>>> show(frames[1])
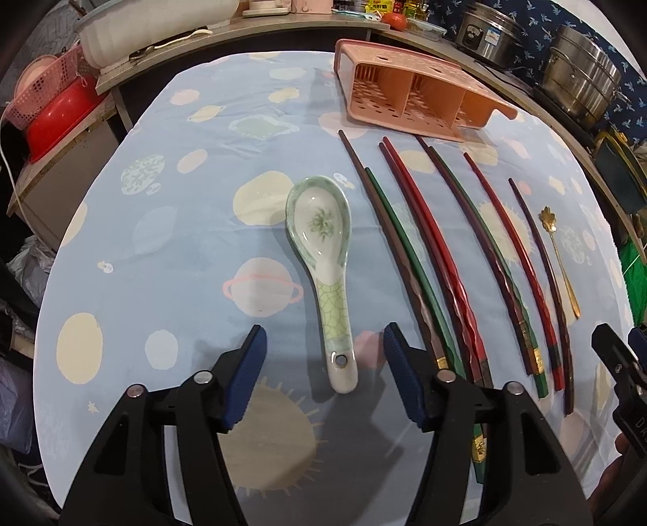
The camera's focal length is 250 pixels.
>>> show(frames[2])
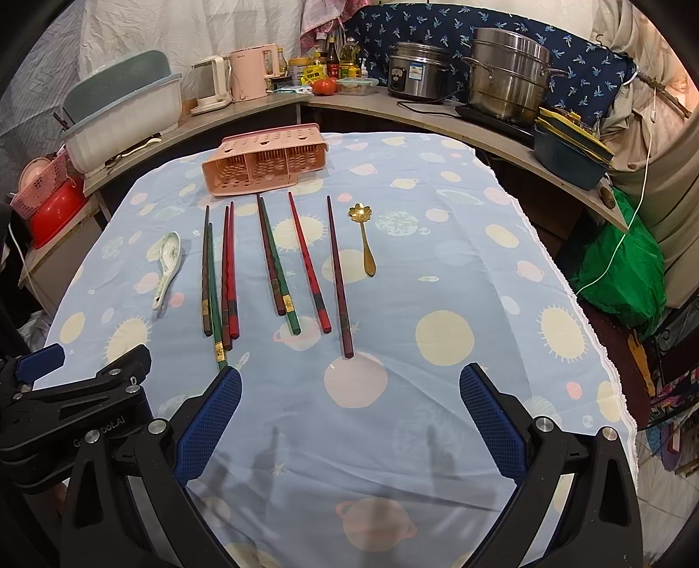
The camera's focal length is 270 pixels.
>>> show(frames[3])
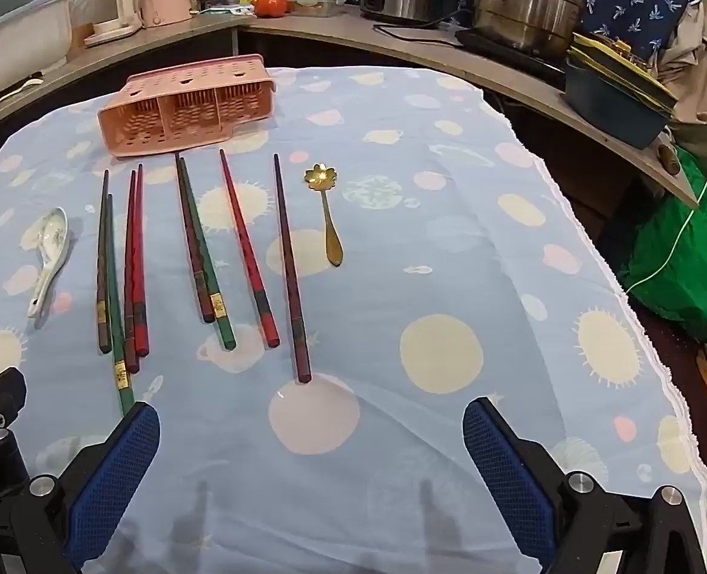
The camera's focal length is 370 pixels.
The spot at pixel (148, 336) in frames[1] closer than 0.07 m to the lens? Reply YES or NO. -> NO
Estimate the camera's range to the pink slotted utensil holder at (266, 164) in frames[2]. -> Maybe 0.450 m.
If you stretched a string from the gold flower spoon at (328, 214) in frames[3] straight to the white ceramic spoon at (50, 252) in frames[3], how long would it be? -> I'd say 0.246 m.
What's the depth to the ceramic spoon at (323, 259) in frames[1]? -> Approximately 0.132 m.
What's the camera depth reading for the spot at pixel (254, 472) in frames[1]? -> Roughly 0.086 m from the viewpoint.
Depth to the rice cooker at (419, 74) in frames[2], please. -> I'd estimate 0.756 m.
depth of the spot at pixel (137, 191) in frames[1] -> Looks like 0.154 m.
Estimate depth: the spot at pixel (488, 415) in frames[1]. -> The camera is 0.057 m from the spot at pixel (488, 415) in frames[1].
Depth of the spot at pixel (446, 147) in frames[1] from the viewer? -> That's 0.210 m.
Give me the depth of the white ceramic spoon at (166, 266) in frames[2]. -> It's 0.274 m away.
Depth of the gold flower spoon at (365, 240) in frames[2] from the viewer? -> It's about 0.307 m away.
